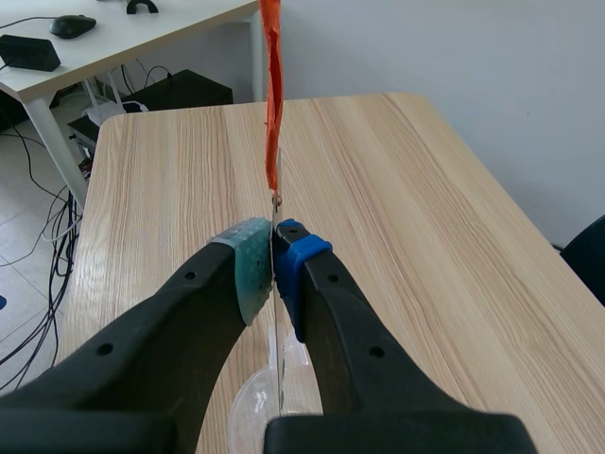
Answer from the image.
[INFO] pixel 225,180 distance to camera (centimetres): 54.9
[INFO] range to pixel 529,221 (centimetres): 53.2
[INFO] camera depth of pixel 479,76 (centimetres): 90.9
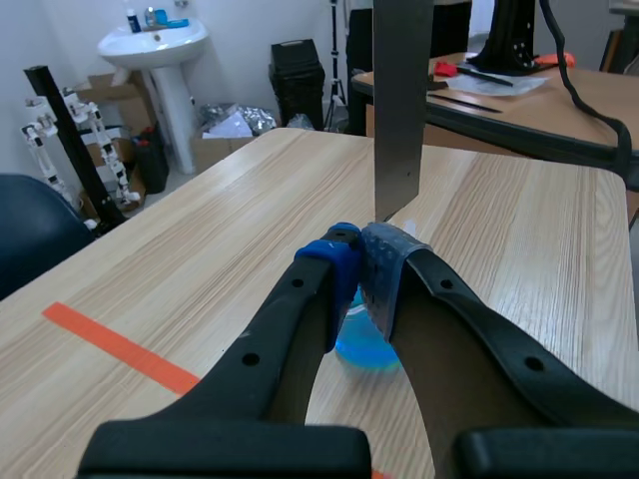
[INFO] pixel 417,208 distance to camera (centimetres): 53.3
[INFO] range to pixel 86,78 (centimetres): 231.5
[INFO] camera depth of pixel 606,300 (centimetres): 37.4
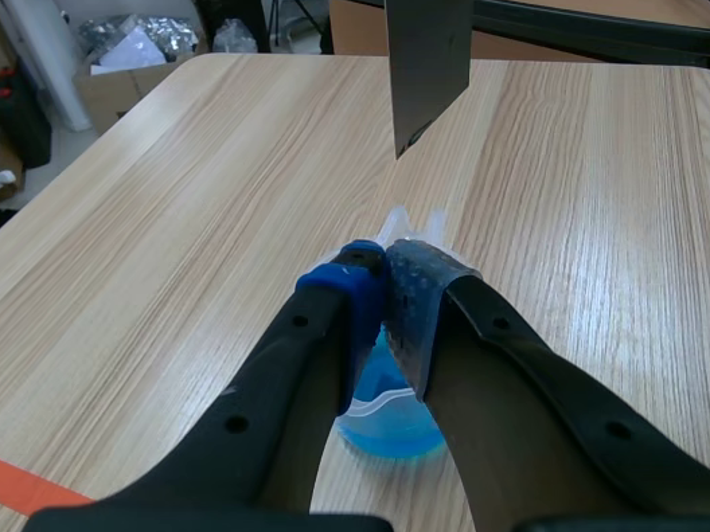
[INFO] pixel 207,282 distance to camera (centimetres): 39.4
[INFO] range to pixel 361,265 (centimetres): 11.5
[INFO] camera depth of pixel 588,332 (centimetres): 32.7
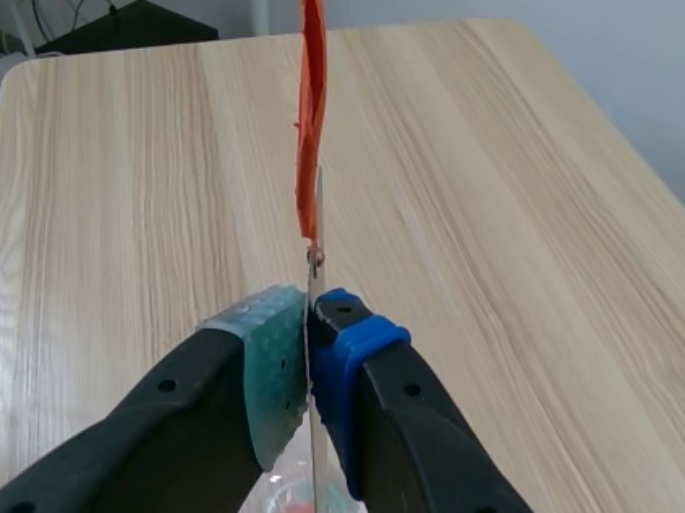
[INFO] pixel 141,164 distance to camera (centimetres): 60.0
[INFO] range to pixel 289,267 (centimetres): 51.4
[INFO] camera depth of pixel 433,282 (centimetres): 50.6
